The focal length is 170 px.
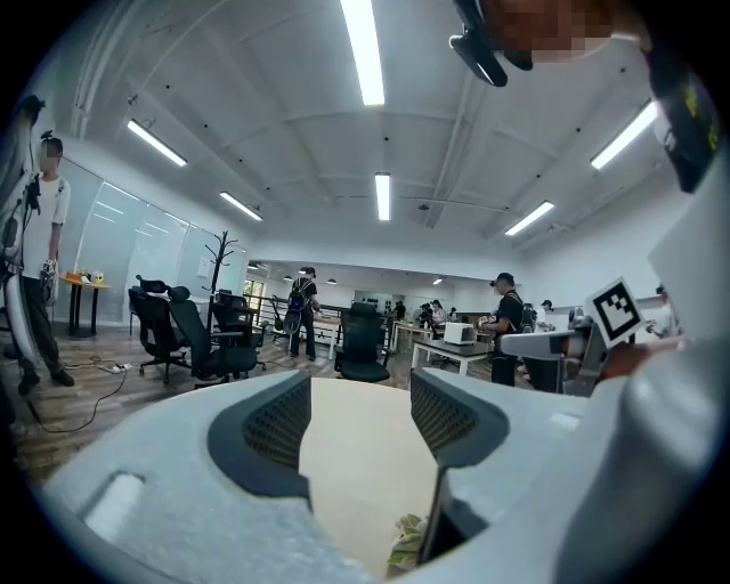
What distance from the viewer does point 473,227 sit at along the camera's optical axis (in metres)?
3.966

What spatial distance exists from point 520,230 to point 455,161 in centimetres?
288.8

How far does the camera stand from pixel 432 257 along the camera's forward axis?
13.496ft

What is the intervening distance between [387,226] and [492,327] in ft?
11.809

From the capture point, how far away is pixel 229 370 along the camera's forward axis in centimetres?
114.6

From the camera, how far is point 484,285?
467.9cm

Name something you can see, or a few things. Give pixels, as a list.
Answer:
- plant (407, 545)

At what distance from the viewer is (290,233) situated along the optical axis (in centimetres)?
470.3

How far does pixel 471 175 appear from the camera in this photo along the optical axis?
240.4 cm

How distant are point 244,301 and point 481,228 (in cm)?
525.8

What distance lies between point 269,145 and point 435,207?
11.571 ft

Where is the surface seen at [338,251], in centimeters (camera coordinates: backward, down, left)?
(-446.0, -99.9, 71.3)

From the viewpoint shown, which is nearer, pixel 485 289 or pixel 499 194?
pixel 499 194

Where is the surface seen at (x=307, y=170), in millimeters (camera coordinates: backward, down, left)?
(-2982, -2402, 1166)

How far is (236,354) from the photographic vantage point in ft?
4.570

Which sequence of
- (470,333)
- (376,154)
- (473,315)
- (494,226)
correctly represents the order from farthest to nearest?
(473,315)
(494,226)
(376,154)
(470,333)

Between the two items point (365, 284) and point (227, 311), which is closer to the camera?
point (227, 311)

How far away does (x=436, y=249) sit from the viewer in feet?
13.536
